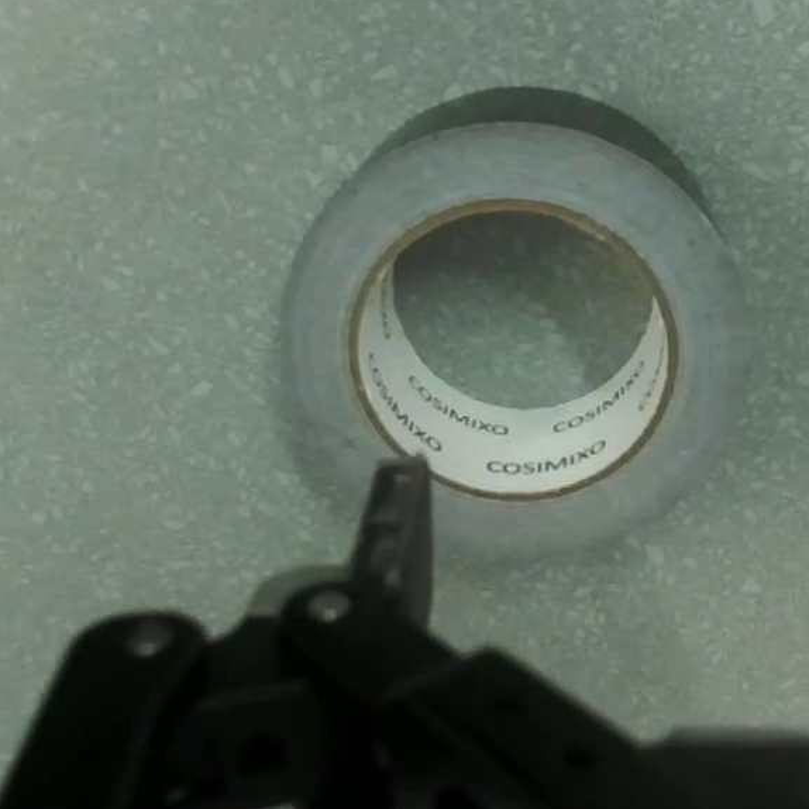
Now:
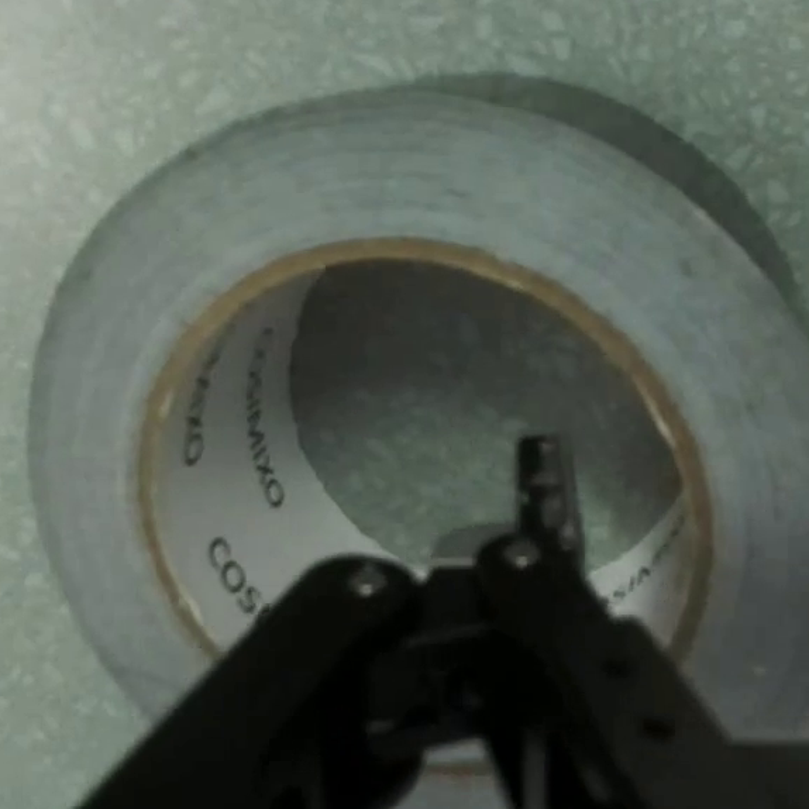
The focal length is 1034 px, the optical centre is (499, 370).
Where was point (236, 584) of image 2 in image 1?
[378, 381]
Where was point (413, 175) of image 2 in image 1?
[560, 172]
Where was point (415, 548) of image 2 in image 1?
[454, 377]
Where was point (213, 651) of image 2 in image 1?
[372, 418]
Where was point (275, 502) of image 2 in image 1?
[387, 335]
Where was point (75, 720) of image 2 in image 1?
[184, 468]
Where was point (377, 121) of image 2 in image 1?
[546, 141]
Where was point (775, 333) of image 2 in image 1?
[727, 281]
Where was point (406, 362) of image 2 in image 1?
[475, 258]
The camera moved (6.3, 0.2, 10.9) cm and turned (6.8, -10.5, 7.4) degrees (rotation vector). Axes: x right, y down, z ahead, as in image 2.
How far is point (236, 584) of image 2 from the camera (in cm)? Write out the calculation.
Match in image 1: (378, 381)
Lens distortion: small
With the camera's turn undone = (378, 381) rotated by (-6.8, 10.5, -7.4) degrees = (578, 507)
Disparity in x = 578 - 236 = 342 px
Pixels from centre = 578 - 499 = 79 px
Depth = (focal length * move right - pixels from centre * move ahead) / disparity = (1034 * 6.3 - 79 * 10.9) / 342 = (6514.2 - 861.1) / 342 = 5653.1 / 342 = 16.5 cm
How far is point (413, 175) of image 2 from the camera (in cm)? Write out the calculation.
Match in image 1: (560, 172)
Lens distortion: small
With the camera's turn undone = (560, 172) rotated by (-6.8, 10.5, -7.4) degrees = (733, 275)
Disparity in x = 733 - 413 = 320 px
Pixels from centre = 733 - 499 = 234 px
Depth = (focal length * move right - pixels from centre * move ahead) / disparity = (1034 * 6.3 - 234 * 10.9) / 320 = (6514.2 - 2550.6) / 320 = 3963.6 / 320 = 12.4 cm
